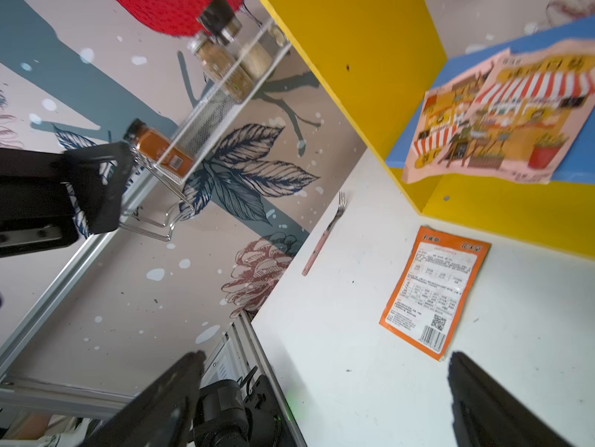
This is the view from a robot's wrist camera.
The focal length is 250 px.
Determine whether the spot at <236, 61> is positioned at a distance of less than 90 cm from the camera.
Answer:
Yes
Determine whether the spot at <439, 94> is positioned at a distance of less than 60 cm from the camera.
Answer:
Yes
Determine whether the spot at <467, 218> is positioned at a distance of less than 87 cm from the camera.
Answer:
Yes
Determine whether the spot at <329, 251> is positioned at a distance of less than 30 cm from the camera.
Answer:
No
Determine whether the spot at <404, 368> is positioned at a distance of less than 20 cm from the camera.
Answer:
No
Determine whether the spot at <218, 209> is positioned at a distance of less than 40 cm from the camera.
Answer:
No
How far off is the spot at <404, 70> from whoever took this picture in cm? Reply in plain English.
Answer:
From the viewpoint of this photo, the spot at <404, 70> is 35.4 cm away.
